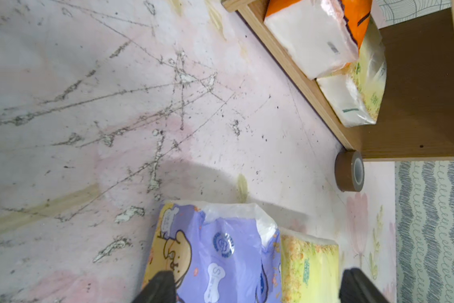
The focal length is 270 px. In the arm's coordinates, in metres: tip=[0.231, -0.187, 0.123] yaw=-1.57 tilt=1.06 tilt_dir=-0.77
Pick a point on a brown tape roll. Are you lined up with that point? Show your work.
Brown tape roll: pixel (349, 170)
Going straight down, the gripper lands at: (118, 248)
Offset right in the picture ≈ 0.307 m
Offset up in the picture ≈ 0.060 m
Picture right, in the arm's axes = (cos(yaw), sin(yaw)) = (cos(-1.57), sin(-1.57)) = (0.001, -1.000)
Picture up, in the arm's axes = (-sin(yaw), cos(yaw)) = (1.000, 0.001)
Move = offset right * picture right + offset up * picture up = 0.307 * (0.001, -1.000) + 0.060 * (1.000, 0.001) = (0.060, -0.307) m
Target = tip + move = (0.231, -0.187) + (0.060, -0.307) = (0.291, -0.494) m
Distance to move = sqrt(0.060^2 + (-0.307)^2) = 0.313 m
Lined up (within 0.02 m)? 0.313 >= 0.02, so no
